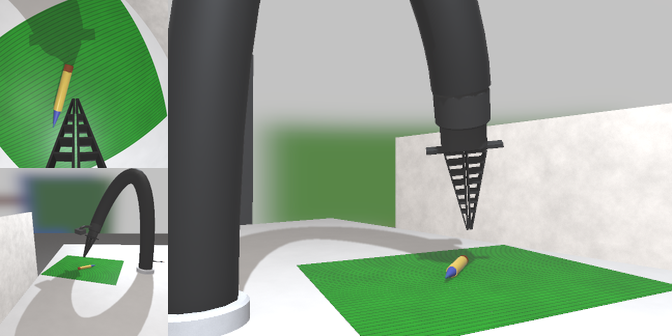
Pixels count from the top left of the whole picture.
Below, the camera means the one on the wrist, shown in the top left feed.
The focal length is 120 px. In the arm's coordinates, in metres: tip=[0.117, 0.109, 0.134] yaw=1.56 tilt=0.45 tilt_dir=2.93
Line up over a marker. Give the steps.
Marker: pixel (62, 91)
Spot straight below the gripper: (71, 92)
Offset right in the image ≈ -0.017 m
Offset up in the image ≈ 0.004 m
Image right, in the arm's axes = (cos(yaw), sin(yaw)) = (cos(1.56), sin(1.56)) = (0.011, 1.000)
Image up, in the arm's axes = (-sin(yaw), cos(yaw)) = (-1.000, 0.011)
Move = offset right · image right + offset up · image up = -0.017 · (0.011, 1.000) + 0.004 · (-1.000, 0.011) = (-0.004, -0.017) m
Goal = tip + move = (0.117, 0.109) + (-0.004, -0.017) = (0.113, 0.092) m
Length of the move = √((-0.004)² + (-0.017)²) = 0.017 m
Lined up before moving (within 0.02 m)? 0.017 < 0.02, so yes
